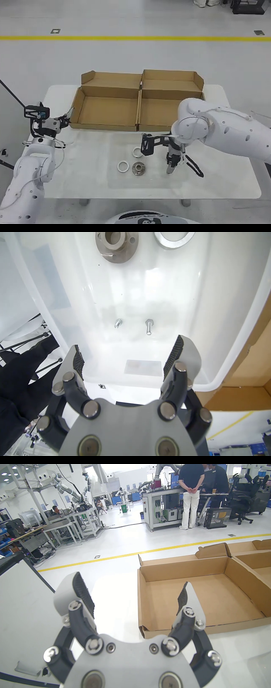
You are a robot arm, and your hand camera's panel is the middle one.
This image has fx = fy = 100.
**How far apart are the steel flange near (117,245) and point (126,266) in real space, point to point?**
Roughly 3.2 centimeters

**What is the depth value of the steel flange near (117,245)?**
Roughly 11.3 centimeters

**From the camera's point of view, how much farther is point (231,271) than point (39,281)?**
Roughly 2.7 centimeters

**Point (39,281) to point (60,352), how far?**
Roughly 160.5 centimeters

